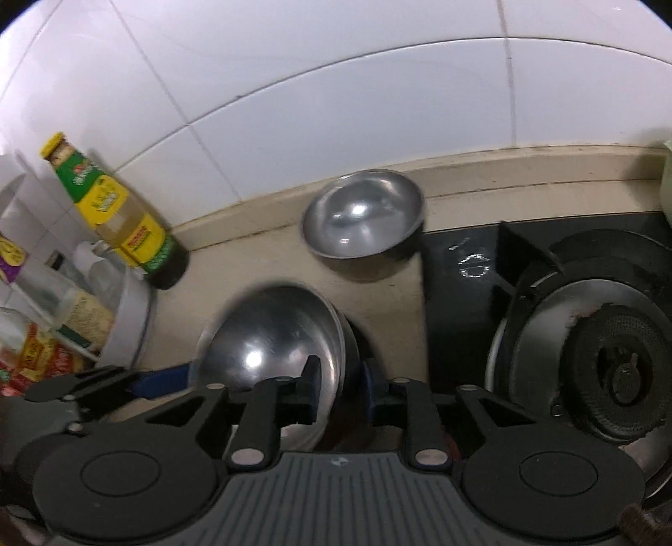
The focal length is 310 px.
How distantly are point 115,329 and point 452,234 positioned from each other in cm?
38.4

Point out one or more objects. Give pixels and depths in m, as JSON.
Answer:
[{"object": "black stove", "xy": [588, 336], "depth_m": 0.159}, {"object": "tall sauce bottle", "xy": [114, 219], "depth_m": 0.293}]

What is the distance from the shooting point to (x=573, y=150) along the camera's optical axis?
0.801 feet

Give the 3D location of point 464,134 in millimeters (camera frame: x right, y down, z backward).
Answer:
(125, -159, -269)

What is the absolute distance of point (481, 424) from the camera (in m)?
0.066

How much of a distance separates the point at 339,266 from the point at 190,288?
23.1cm

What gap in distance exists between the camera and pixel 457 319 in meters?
0.235

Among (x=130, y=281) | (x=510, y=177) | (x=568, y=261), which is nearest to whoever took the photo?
(x=568, y=261)

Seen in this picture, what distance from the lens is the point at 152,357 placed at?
332 millimetres

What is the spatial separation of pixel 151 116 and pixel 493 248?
0.378m

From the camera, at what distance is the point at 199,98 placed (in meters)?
0.249

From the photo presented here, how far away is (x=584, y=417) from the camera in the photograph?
0.137 metres

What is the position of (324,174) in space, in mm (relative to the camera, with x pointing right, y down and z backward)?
(-17, -130, -329)

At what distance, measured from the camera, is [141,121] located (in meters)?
0.264

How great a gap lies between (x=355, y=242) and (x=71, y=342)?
343mm

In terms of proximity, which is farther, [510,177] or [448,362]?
[510,177]

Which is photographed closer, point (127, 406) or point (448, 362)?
point (448, 362)

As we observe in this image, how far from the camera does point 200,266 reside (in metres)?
0.397
